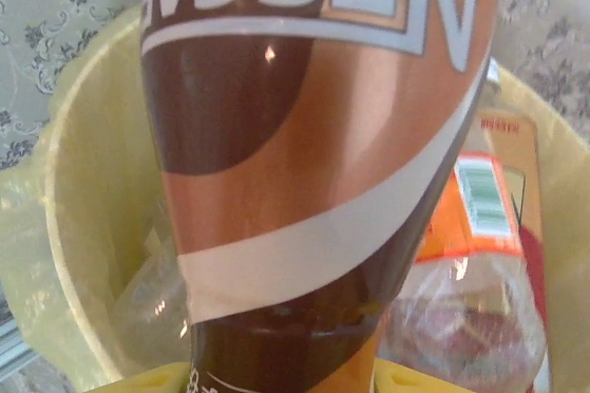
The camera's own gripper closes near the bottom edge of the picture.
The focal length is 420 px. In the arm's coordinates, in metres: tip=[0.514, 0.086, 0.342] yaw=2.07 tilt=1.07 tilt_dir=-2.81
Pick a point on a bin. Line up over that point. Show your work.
Bin: at (59, 209)
Where the gripper would land: (275, 385)
Gap right in the picture ≈ -0.062 m
Gap up in the picture ≈ 0.050 m
Picture right, in the arm's axes = (cos(yaw), sin(yaw)) = (cos(2.07), sin(2.07)) = (-0.479, 0.878)
Picture up, in the arm's axes = (-sin(yaw), cos(yaw)) = (-0.878, -0.479)
Move = gap right × picture right + gap up × picture up = -0.062 × (-0.479, 0.878) + 0.050 × (-0.878, -0.479) = (-0.014, -0.078) m
Goal = tip + move = (0.514, 0.086) + (-0.014, -0.078) = (0.500, 0.008) m
Length of the move = √((-0.014)² + (-0.078)²) = 0.079 m
Lined up already (within 0.02 m)? 0.079 ≥ 0.02, so no
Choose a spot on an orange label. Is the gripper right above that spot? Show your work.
Orange label: at (476, 209)
Where the gripper would land: (275, 385)
Gap right in the picture ≈ 0.072 m
Gap up in the picture ≈ 0.062 m
Picture right, in the arm's axes = (cos(yaw), sin(yaw)) = (cos(2.07), sin(2.07)) = (-0.479, 0.878)
Picture up, in the arm's axes = (-sin(yaw), cos(yaw)) = (-0.878, -0.479)
Move = gap right × picture right + gap up × picture up = 0.072 × (-0.479, 0.878) + 0.062 × (-0.878, -0.479) = (-0.089, 0.034) m
Goal = tip + move = (0.514, 0.086) + (-0.089, 0.034) = (0.425, 0.120) m
Length of the move = √((-0.089)² + 0.034²) = 0.095 m
Lined up (within 0.02 m)? 0.095 ≥ 0.02, so no
